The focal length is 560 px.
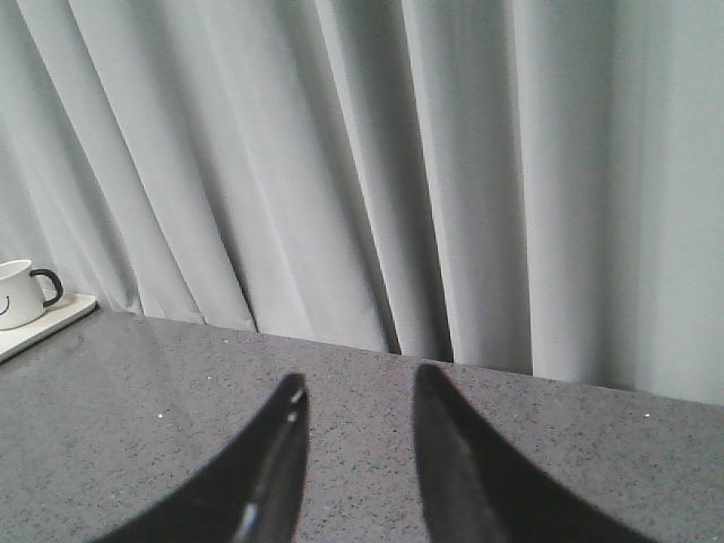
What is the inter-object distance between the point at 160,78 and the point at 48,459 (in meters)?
0.414

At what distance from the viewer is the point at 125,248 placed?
2.778ft

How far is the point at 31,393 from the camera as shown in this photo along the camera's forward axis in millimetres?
703

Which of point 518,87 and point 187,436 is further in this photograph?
point 187,436

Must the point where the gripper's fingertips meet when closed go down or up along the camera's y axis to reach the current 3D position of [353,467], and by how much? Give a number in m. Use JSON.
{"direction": "down", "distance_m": 0.144}

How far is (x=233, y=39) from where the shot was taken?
1.730 feet

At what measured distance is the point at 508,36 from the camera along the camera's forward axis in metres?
0.430

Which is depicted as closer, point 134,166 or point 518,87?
point 518,87

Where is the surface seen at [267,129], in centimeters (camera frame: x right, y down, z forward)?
(-9.1, -12.9, 55.9)

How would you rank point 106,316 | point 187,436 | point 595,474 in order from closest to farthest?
point 595,474
point 187,436
point 106,316

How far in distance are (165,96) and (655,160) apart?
1.621 ft

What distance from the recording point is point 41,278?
3.268 feet

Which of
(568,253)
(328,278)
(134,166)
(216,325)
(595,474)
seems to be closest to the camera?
(595,474)

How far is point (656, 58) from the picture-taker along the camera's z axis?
40.3 centimetres

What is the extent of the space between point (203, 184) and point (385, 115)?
27.1cm

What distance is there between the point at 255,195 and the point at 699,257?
1.421ft

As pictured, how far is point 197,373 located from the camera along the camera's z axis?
66.3 cm

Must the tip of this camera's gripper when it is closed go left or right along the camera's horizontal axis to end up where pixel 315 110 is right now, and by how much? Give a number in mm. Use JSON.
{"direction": "left", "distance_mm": 46}

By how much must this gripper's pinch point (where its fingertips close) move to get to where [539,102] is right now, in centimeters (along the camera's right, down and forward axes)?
(13.3, -14.9, 30.5)

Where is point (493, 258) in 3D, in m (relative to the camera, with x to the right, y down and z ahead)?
(0.131, 0.000, 0.538)

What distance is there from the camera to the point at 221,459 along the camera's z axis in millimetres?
79

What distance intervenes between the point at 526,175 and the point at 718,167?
5.12 inches

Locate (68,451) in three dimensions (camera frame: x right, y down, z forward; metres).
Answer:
(-0.295, 0.197, 0.571)

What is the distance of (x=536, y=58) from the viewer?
0.409 meters

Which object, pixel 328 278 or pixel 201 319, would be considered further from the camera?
pixel 201 319

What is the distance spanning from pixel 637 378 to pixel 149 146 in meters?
0.570

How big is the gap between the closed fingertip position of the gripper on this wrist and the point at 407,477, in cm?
36.4
